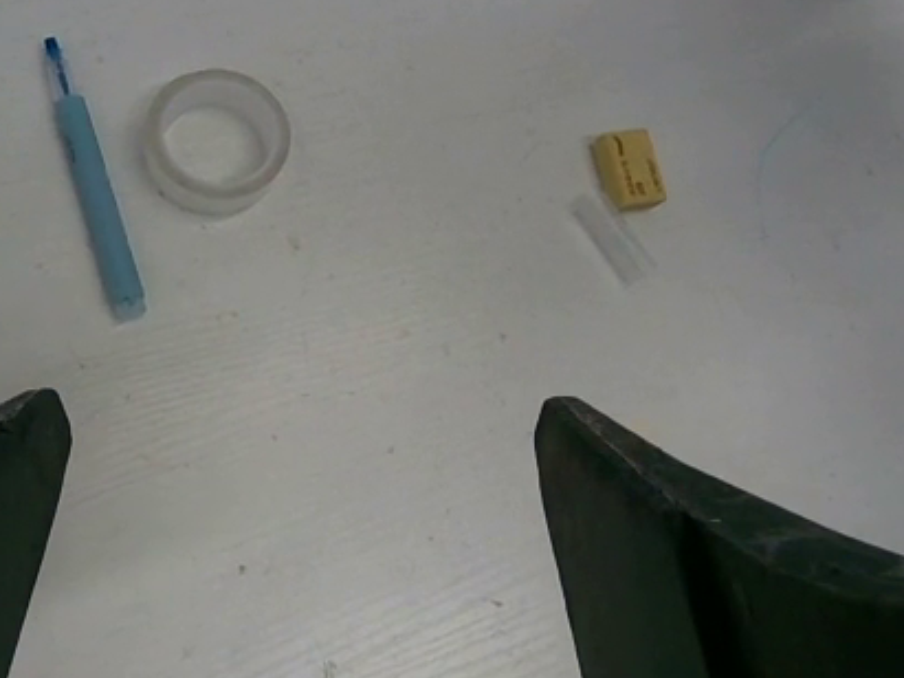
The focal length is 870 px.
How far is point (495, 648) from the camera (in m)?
0.308
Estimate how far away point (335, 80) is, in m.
0.343
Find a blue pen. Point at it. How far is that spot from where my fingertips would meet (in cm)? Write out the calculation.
Where the fingertips would meet: at (297, 414), depth ≈ 14.9 cm
Blue pen: at (69, 108), depth ≈ 30.2 cm
Forward = object depth − fingertip depth = 30.2 − 14.9 = 15.3 cm
Right of the fingertips ≈ -8.5 cm
Down from the fingertips ≈ -8.9 cm
Total distance = √(forward² + right² + down²) = √(15.3² + (-8.5)² + (-8.9)²) = 19.6 cm
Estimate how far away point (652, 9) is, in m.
0.398
